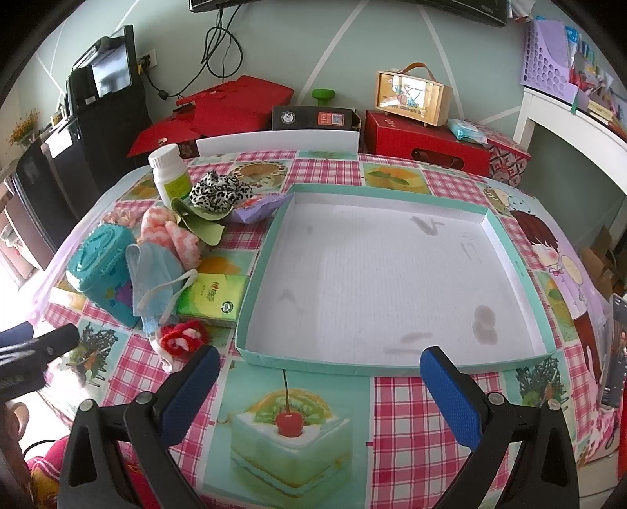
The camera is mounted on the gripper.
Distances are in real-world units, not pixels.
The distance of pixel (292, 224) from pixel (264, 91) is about 53.1 centimetres.
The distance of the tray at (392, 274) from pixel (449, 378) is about 16.7 centimetres.
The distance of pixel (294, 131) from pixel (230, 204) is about 27.9 centimetres.
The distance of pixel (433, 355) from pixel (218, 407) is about 15.6 centimetres.
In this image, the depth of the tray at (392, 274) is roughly 23.5 centimetres.
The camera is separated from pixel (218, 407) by 15.4 centimetres.
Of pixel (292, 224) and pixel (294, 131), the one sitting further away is pixel (294, 131).
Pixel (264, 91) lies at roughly 52.1 centimetres from the camera.
